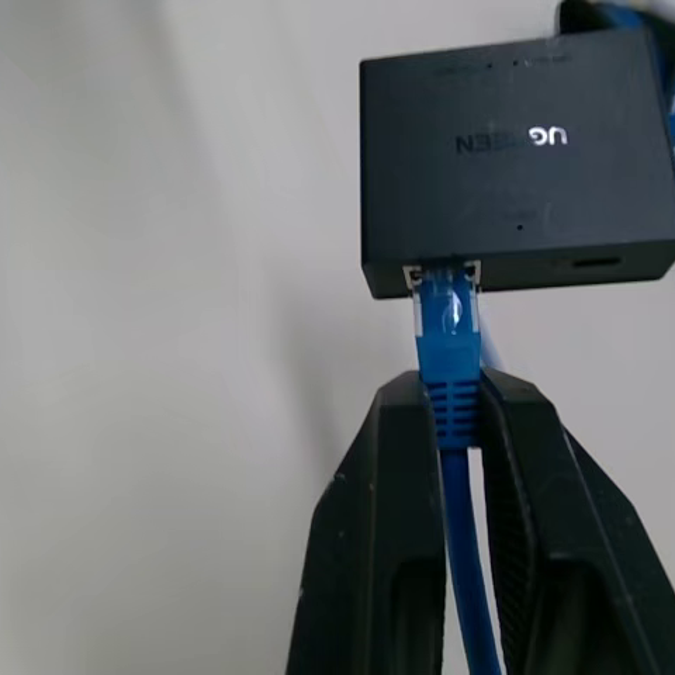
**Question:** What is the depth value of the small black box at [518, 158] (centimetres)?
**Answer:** Approx. 9.6 cm.

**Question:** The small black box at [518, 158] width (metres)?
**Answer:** Approx. 0.053 m.

